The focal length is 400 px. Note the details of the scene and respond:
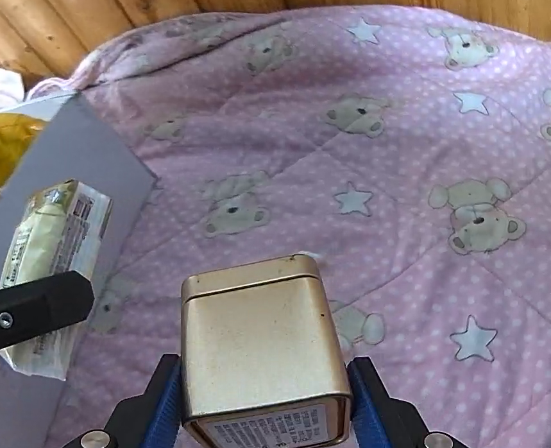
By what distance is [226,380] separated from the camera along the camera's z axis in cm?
10.0

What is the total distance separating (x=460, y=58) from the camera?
292mm

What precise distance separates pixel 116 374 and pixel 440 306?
228mm

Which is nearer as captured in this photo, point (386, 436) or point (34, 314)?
point (386, 436)

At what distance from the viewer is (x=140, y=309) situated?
0.284 meters

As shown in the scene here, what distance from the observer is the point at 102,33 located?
16.62 inches

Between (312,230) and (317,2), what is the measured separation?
0.782ft

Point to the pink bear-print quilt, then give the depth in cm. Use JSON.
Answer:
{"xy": [525, 158], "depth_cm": 24.4}

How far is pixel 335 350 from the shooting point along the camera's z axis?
10.4cm

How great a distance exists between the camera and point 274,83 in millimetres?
351

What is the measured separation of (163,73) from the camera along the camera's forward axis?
40.3 centimetres

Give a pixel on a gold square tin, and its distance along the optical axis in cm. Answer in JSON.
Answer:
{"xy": [262, 344], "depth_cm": 10.6}

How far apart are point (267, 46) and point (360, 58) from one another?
8.8 centimetres

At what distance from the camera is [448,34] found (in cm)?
29.5

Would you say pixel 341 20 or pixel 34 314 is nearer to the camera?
pixel 34 314

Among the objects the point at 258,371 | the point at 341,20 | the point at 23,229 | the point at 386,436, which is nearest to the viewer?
the point at 386,436

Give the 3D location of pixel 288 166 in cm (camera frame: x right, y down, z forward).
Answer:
(1.0, -4.5, 30.6)

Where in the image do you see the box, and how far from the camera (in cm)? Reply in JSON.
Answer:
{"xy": [89, 171], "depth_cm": 27.8}

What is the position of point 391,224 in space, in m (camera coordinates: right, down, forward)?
(0.077, 0.000, 0.255)

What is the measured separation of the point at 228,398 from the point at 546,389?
183 mm
